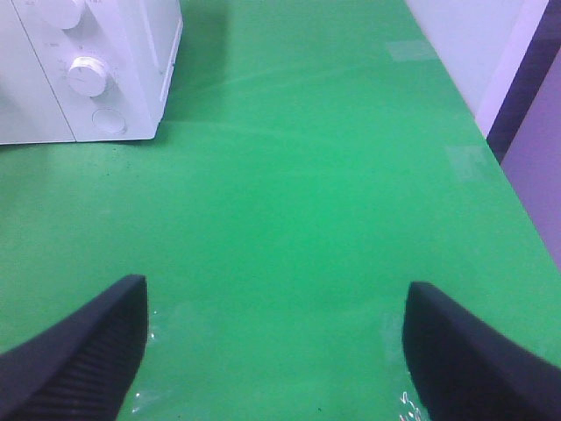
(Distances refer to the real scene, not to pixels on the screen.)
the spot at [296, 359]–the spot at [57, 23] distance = 35.8 cm
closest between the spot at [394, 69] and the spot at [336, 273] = The spot at [336, 273]
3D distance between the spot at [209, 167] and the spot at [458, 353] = 43.5 cm
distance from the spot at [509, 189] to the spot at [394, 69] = 24.9 cm
